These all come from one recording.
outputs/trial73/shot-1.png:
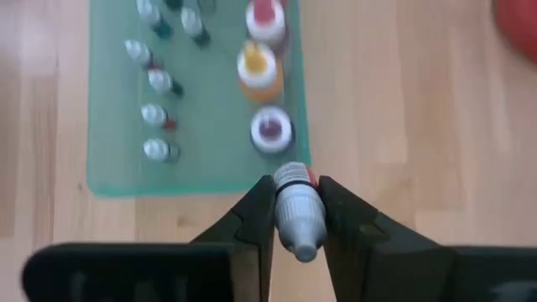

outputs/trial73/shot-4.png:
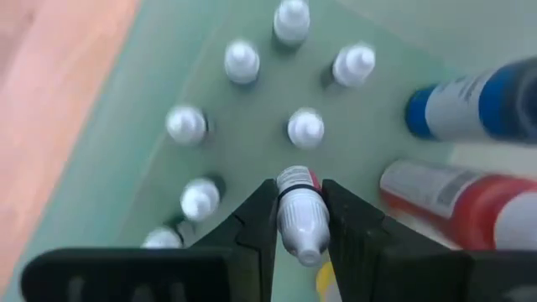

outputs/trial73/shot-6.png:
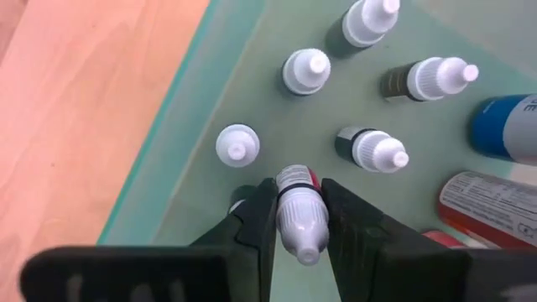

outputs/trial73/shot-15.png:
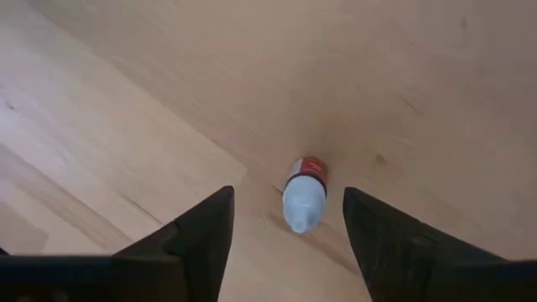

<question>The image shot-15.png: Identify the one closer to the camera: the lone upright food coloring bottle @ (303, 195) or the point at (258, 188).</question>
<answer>The lone upright food coloring bottle @ (303, 195)</answer>
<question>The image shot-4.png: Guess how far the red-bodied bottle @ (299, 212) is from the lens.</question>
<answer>8.4 cm</answer>
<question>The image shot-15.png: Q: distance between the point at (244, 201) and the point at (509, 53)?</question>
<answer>13.2 cm</answer>
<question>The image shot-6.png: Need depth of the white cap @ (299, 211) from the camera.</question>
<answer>8.4 cm</answer>
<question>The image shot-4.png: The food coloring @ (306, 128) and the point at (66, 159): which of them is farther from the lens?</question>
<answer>The point at (66, 159)</answer>
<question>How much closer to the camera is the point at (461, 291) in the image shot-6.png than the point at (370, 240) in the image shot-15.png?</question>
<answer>5.1 cm</answer>
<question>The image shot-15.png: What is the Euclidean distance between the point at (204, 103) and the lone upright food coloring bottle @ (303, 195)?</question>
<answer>6.9 cm</answer>
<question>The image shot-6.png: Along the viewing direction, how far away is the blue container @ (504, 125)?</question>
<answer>13.3 cm</answer>
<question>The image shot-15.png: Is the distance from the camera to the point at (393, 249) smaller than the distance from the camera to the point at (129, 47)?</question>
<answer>Yes</answer>
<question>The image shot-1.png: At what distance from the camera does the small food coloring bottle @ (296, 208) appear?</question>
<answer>8.3 cm</answer>
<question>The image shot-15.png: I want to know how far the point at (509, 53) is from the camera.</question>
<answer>10.4 cm</answer>
